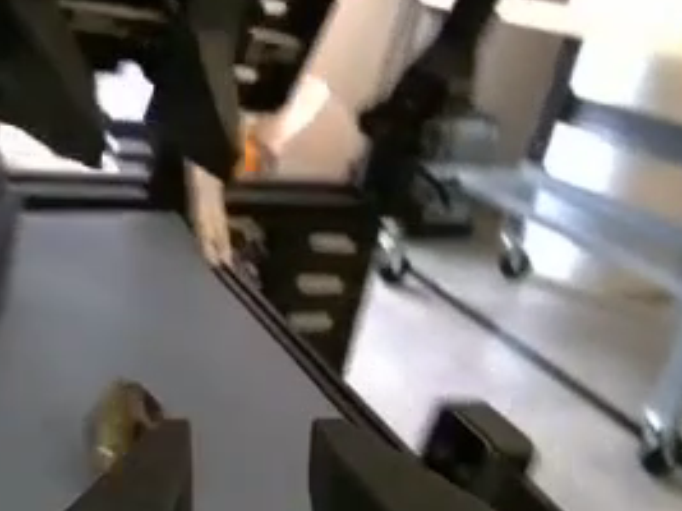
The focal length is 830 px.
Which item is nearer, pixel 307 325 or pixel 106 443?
pixel 106 443

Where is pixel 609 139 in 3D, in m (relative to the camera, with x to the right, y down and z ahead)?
(0.954, -0.419, 3.324)

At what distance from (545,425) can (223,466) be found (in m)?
2.089

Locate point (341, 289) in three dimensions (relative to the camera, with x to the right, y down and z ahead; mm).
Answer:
(-4, 36, 858)

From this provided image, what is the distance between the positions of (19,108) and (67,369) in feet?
0.878

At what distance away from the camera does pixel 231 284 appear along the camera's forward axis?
62.8cm

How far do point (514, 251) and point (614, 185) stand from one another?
1.612 feet

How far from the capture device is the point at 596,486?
7.007ft

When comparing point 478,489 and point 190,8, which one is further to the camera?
point 478,489

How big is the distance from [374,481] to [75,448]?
1.133ft

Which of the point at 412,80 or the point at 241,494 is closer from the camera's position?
the point at 241,494

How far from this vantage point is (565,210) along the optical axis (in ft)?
10.824

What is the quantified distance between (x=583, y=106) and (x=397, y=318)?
1.193 m

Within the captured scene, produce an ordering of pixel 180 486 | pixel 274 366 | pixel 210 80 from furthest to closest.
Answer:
pixel 274 366, pixel 210 80, pixel 180 486

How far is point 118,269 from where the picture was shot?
0.608 metres

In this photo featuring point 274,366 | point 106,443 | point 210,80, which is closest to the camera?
point 210,80

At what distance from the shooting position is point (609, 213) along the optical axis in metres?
3.239

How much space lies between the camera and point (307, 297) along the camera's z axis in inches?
33.09

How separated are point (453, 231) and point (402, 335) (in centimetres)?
124.0

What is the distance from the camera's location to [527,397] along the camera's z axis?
2512 millimetres

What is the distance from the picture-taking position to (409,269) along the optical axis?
3.298 m

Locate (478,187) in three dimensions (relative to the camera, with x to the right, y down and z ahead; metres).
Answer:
(0.518, -0.260, 3.455)

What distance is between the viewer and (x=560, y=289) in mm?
3458
